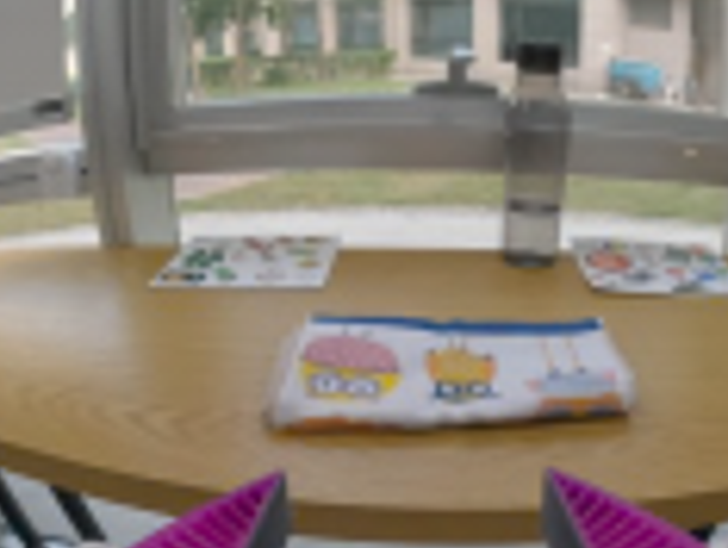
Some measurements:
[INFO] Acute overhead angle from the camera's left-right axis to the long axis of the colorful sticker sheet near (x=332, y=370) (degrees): 3
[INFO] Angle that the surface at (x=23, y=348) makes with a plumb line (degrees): 90
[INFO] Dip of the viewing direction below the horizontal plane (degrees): 25
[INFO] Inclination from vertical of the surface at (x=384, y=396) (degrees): 88
